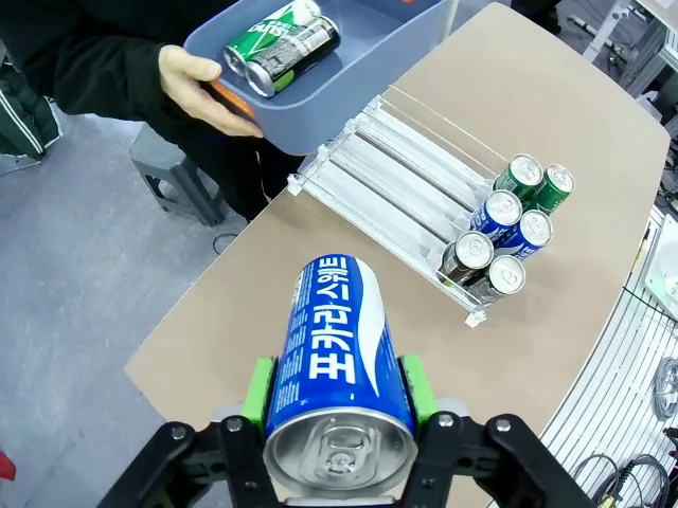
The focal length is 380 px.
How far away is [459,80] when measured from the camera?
70.3cm

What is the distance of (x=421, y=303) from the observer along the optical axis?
0.583 m

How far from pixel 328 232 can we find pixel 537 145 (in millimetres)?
450

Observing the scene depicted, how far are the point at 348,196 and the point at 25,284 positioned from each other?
73.43 inches

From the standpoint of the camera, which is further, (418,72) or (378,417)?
(418,72)

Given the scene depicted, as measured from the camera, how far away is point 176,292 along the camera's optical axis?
1489 mm

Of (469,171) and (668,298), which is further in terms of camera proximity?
(668,298)

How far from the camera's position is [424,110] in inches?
26.81

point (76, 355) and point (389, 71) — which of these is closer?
point (389, 71)

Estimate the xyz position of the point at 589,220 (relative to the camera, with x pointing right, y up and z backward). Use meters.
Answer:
(0.478, 0.068, -0.621)

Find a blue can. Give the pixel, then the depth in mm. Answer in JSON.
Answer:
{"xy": [331, 339], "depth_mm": 129}

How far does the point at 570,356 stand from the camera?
1.819ft

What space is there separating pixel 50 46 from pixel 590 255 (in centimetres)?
93.8

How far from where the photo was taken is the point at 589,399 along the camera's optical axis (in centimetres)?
65.1

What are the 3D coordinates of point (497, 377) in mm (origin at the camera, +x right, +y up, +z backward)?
(249, -192, -549)

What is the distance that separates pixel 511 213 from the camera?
47.2 centimetres

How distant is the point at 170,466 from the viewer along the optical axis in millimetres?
85

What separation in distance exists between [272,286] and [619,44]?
2.977 meters
